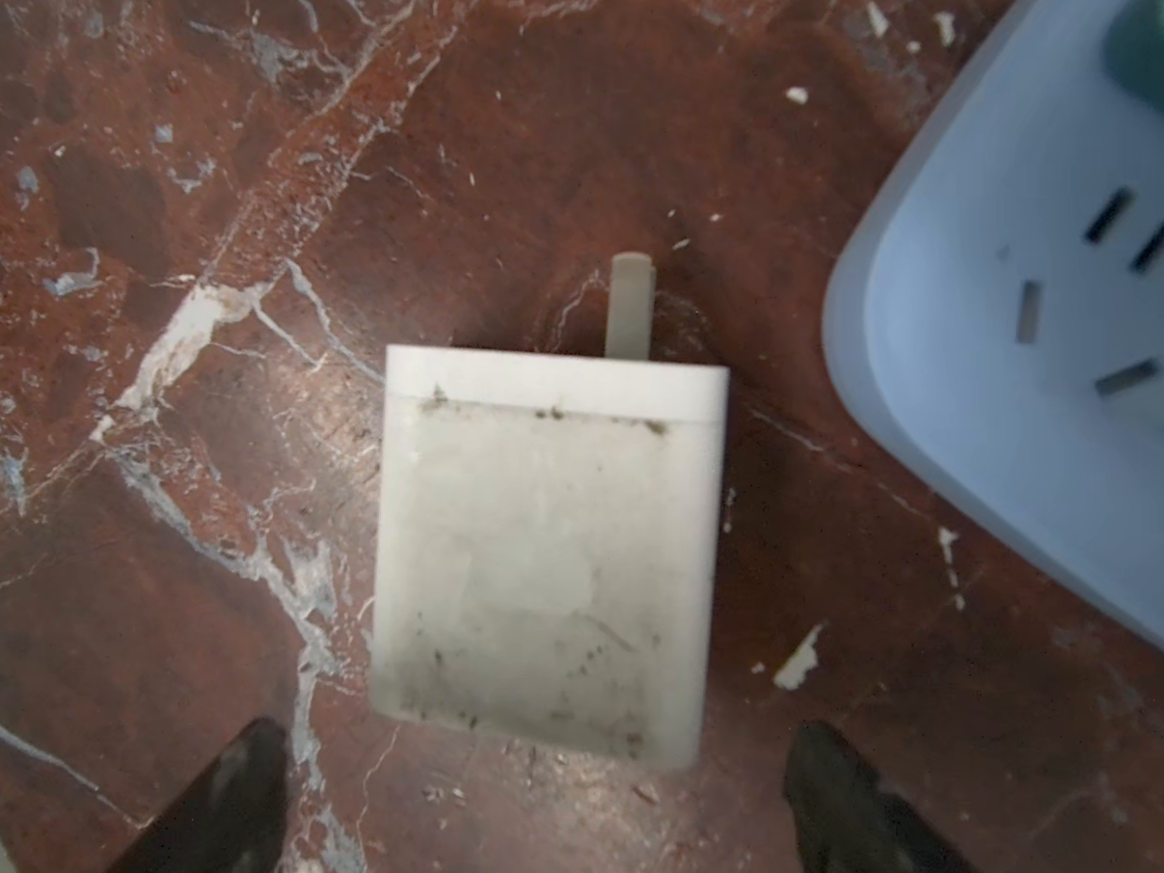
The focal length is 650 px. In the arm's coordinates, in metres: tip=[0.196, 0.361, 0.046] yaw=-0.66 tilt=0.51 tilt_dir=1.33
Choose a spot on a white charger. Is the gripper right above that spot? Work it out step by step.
White charger: pixel (541, 556)
Where the gripper would land: (529, 733)
Error right in the image ≈ 0.002 m
Error up in the image ≈ 0.025 m
Image right, in the arm's axes = (cos(yaw), sin(yaw)) = (cos(-0.66), sin(-0.66)) = (0.790, -0.613)
Image up, in the arm's axes = (-sin(yaw), cos(yaw)) = (0.613, 0.790)
Move = error right × image right + error up × image up = 0.002 × (0.790, -0.613) + 0.025 × (0.613, 0.790) = (0.017, 0.019) m
Goal = tip + move = (0.196, 0.361) + (0.017, 0.019) = (0.213, 0.380) m
Length of the move = √(0.017² + 0.019²) = 0.025 m
Lined up (within 0.02 m)? 0.025 ≥ 0.02, so no
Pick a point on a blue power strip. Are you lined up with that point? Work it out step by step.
Blue power strip: pixel (1132, 417)
Where the gripper would land: (529, 733)
Error right in the image ≈ 0.079 m
Error up in the image ≈ 0.046 m
Image right, in the arm's axes = (cos(yaw), sin(yaw)) = (cos(-0.66), sin(-0.66)) = (0.790, -0.613)
Image up, in the arm's axes = (-sin(yaw), cos(yaw)) = (0.613, 0.790)
Move = error right × image right + error up × image up = 0.079 × (0.790, -0.613) + 0.046 × (0.613, 0.790) = (0.091, -0.012) m
Goal = tip + move = (0.196, 0.361) + (0.091, -0.012) = (0.287, 0.349) m
Length of the move = √(0.091² + (-0.012)²) = 0.092 m
Lined up (within 0.02 m)? 0.092 ≥ 0.02, so no
